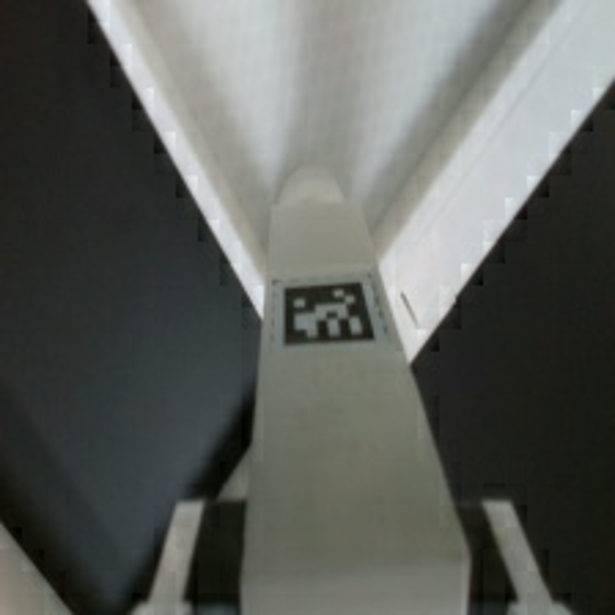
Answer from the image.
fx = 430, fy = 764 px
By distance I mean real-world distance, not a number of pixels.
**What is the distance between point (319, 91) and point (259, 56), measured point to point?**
2.7 centimeters.

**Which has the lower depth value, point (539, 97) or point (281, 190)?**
Point (539, 97).

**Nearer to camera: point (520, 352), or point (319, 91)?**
Point (319, 91).

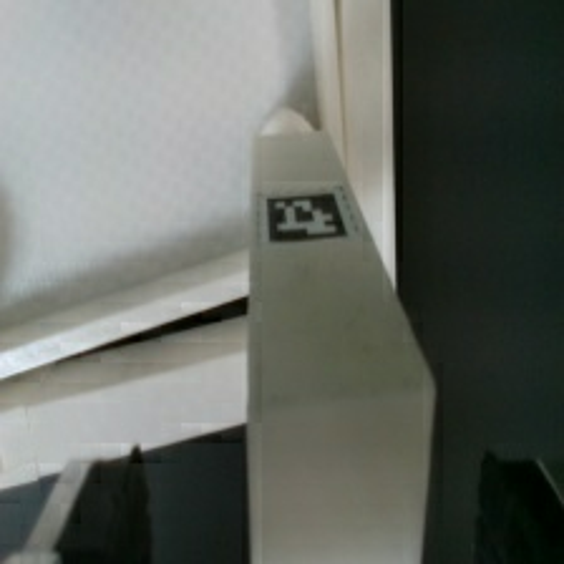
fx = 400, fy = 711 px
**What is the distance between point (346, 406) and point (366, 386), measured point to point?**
0.4 centimeters.

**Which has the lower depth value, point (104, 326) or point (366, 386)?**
Point (366, 386).

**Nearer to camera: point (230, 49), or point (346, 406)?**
Point (346, 406).

